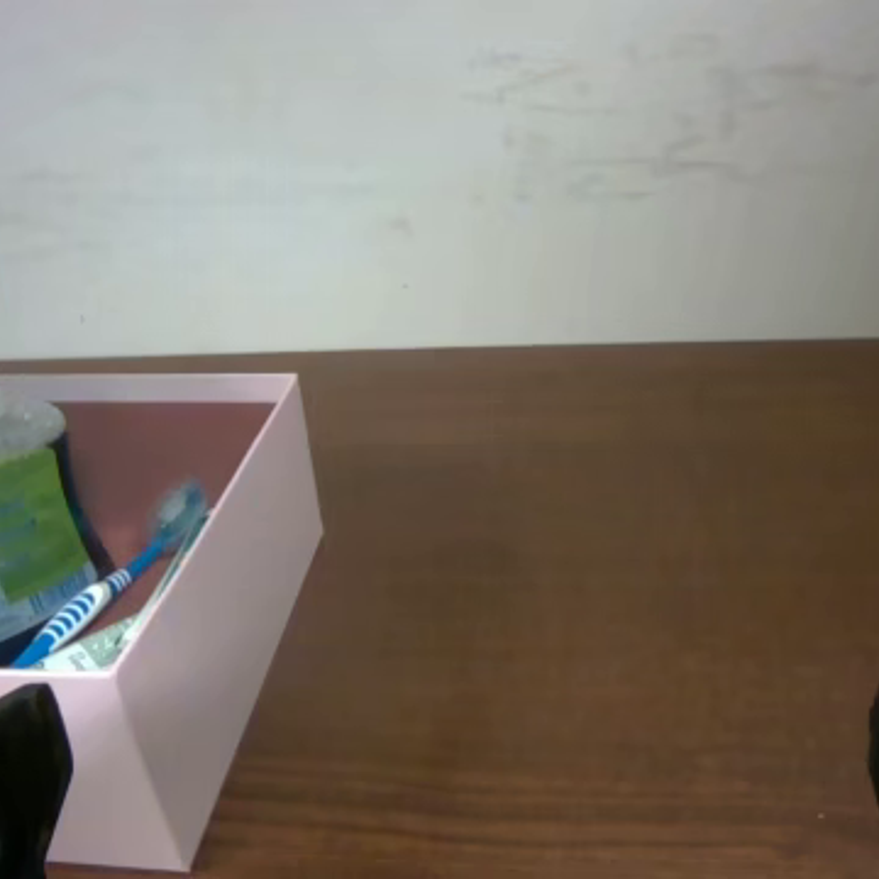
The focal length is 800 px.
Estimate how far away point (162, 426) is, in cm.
39.3
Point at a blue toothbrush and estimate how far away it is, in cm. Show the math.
Pixel: (179, 513)
Edges: (48, 656), (202, 490)
Size in pixels = √((202 - 48)² + (656 - 490)²) = 226 px
Real size ≈ 10.8 cm
Depth = focal length × real size / size in pixels = 800 × 10.8 / 226 = 38.2 cm
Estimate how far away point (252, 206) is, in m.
0.585
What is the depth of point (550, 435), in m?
0.497
